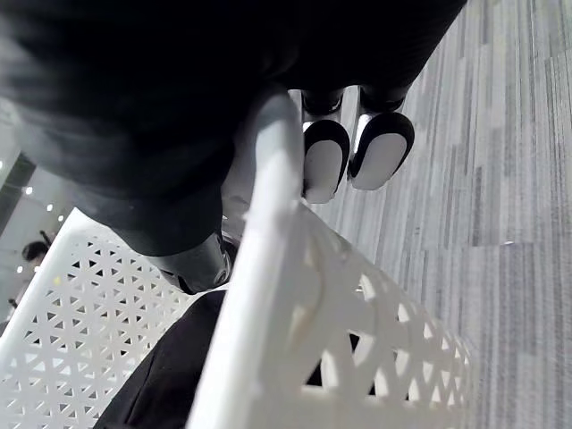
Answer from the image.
Question: Not the pixel distance, the real one: how far is the spot at pixel column 332, row 265 from the spot at pixel column 96, row 306 (cm)?
Answer: approximately 20.2 centimetres

Question: Not the pixel distance, the real one: how far is the spot at pixel column 472, row 152 from the spot at pixel column 492, row 218 (cm)?
Answer: approximately 19.7 centimetres

Question: Not the pixel distance, the real one: how far is the spot at pixel column 47, row 330 from the spot at pixel column 307, row 173 (cm)?
Answer: approximately 20.1 centimetres

